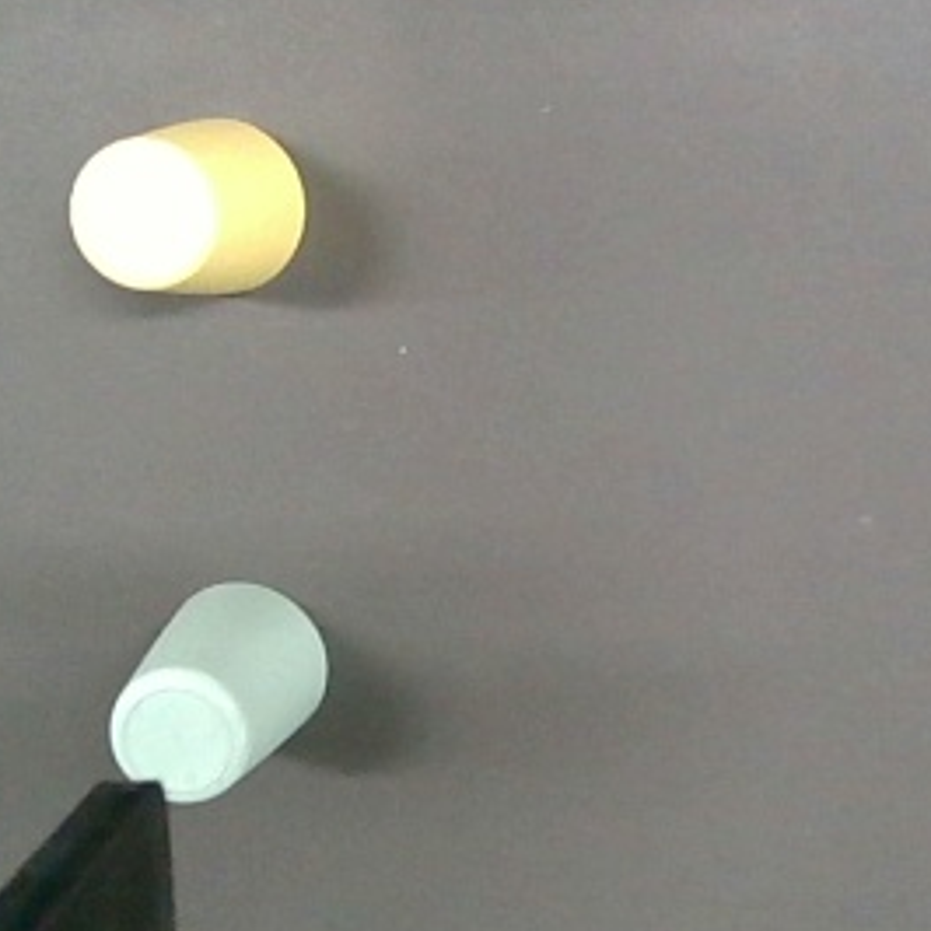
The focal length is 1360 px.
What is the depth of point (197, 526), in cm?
60.8
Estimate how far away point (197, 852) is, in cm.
62.9
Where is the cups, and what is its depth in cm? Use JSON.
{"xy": [225, 694], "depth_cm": 53.0}
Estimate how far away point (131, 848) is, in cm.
14.0
